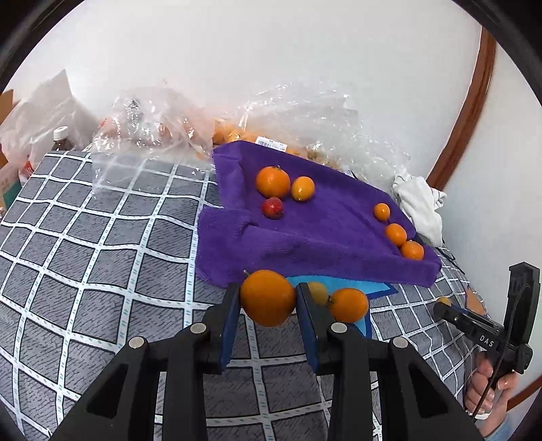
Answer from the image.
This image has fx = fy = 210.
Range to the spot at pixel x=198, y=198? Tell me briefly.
The spot at pixel x=198, y=198 sits about 0.210 metres away.
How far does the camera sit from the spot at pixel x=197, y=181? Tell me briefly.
Depth: 0.233 metres.
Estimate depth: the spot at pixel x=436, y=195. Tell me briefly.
The depth is 0.383 metres.
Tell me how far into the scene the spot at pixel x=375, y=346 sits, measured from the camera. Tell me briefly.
About 0.067 metres.
